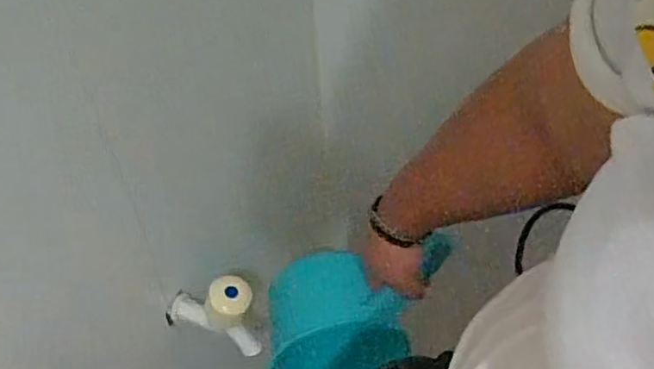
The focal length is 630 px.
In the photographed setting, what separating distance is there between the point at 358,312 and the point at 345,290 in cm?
2.7

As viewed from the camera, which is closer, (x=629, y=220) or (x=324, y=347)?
(x=629, y=220)

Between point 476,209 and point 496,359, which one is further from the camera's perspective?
point 476,209

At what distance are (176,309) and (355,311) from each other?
178mm

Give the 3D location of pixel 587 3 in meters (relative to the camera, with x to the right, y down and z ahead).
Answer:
(0.114, -0.079, 0.275)

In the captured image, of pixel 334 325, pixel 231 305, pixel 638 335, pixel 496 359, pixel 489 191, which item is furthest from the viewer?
pixel 334 325

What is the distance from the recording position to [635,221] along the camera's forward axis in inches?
7.56

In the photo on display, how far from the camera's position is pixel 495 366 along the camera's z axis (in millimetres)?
322

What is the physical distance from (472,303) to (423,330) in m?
0.075

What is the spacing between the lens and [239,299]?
1.843 ft

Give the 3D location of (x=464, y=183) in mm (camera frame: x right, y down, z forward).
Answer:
(106, -1, 484)

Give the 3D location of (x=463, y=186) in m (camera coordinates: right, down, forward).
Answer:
(0.105, 0.002, 0.485)

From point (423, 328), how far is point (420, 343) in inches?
0.74

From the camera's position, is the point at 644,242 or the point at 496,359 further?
the point at 496,359

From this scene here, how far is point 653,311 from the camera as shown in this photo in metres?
0.177

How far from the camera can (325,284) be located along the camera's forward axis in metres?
0.652

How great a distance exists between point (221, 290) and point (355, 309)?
14.6 cm

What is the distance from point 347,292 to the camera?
647 mm

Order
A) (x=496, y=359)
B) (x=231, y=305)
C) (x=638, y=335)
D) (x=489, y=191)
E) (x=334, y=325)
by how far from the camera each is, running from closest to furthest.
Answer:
1. (x=638, y=335)
2. (x=496, y=359)
3. (x=489, y=191)
4. (x=231, y=305)
5. (x=334, y=325)

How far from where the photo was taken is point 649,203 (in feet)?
0.622

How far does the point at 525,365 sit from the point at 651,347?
13.2 cm

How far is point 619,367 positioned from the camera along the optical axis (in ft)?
0.606

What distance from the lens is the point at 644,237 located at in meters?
0.186
